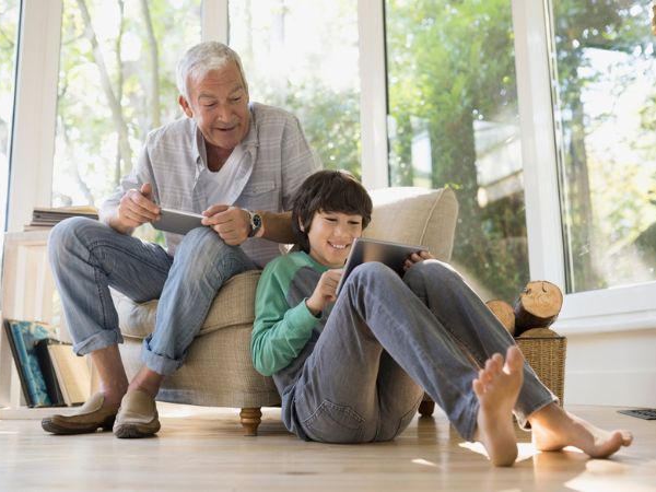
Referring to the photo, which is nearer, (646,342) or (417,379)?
(417,379)

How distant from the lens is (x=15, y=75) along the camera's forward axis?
3877mm

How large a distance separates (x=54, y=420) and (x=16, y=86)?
2459 mm

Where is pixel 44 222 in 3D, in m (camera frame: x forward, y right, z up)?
(2.92, -1.07, 0.09)

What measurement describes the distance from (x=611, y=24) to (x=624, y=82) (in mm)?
247

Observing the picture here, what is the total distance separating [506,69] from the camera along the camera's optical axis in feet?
11.8

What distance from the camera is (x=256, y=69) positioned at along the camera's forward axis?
406 centimetres

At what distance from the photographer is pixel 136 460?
1425mm

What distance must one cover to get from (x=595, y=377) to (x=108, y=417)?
1.90 meters

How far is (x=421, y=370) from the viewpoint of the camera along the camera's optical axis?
50.1 inches

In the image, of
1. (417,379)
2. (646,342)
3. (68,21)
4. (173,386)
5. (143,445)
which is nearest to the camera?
(417,379)

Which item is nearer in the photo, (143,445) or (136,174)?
(143,445)

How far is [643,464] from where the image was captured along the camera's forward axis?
1280 millimetres

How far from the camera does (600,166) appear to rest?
121 inches

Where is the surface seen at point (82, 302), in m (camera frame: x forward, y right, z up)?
(1.99, -0.63, -0.14)

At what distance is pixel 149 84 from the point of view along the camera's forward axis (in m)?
4.00

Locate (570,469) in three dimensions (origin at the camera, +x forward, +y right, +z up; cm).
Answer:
(122, 38, -35)

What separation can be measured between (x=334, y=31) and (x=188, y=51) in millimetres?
2018

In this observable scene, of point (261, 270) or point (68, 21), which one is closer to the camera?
point (261, 270)

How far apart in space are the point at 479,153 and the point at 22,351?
2.17m

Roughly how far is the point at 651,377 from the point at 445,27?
1.96 meters

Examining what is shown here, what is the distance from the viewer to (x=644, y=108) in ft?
9.21

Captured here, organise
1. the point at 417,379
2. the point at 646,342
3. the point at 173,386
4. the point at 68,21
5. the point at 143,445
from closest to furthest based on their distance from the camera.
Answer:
the point at 417,379 < the point at 143,445 < the point at 173,386 < the point at 646,342 < the point at 68,21
